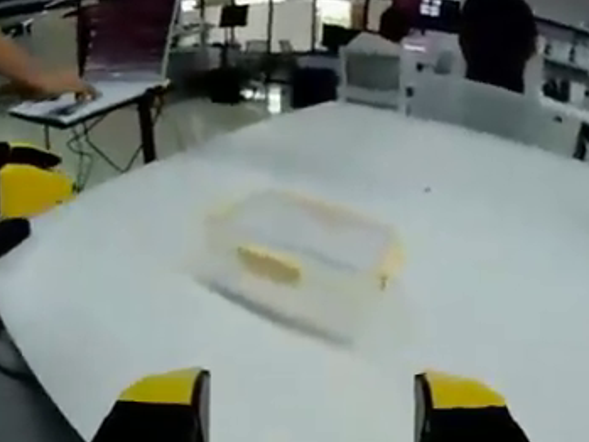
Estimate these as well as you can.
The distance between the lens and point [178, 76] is 4894 mm.
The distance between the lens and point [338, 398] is 250 mm.
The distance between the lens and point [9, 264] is 369 mm.
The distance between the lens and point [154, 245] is 427 mm.
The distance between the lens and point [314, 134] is 868 mm.
